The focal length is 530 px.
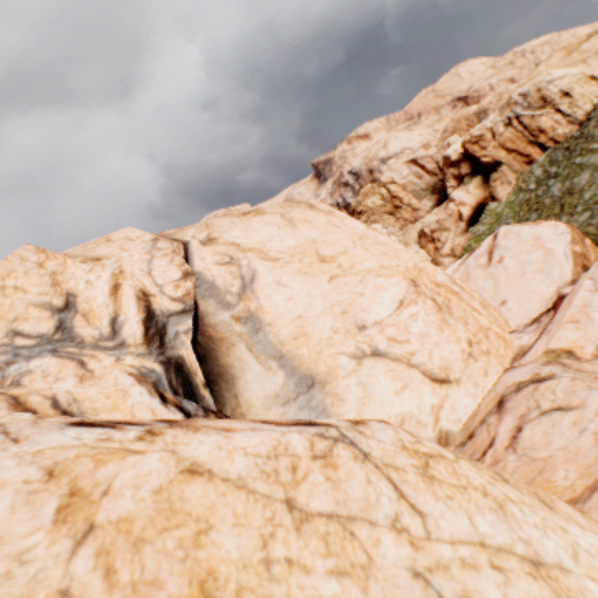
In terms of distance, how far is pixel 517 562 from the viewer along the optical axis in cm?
575

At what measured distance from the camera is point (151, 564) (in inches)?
159

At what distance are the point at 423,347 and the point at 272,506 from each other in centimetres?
856

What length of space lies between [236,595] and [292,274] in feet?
34.3

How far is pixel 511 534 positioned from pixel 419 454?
129 cm

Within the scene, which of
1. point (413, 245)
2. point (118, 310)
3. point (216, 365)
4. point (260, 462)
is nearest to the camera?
point (260, 462)

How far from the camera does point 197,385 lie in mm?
9736

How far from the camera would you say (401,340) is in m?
13.1

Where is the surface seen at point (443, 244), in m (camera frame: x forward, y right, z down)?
(51.86, 13.21, -5.19)

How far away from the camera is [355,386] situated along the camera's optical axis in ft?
39.0

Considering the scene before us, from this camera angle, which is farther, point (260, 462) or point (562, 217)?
point (562, 217)

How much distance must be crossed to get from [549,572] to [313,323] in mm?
7752

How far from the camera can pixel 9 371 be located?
8182 millimetres

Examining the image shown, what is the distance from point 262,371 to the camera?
1163cm

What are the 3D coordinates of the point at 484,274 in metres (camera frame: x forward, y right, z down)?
(17.66, 5.74, -0.81)

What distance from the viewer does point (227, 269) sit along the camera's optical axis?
13.8 m

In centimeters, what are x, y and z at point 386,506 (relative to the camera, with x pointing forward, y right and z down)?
(576, 87, 215)

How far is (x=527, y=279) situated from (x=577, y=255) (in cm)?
139

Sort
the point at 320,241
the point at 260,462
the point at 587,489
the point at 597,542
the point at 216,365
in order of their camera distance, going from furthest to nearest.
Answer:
the point at 320,241 → the point at 216,365 → the point at 587,489 → the point at 597,542 → the point at 260,462

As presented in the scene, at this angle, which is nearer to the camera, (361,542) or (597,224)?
(361,542)

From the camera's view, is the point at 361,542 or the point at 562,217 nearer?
the point at 361,542

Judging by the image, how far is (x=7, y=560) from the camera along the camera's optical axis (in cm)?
364

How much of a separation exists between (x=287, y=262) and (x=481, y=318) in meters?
5.37
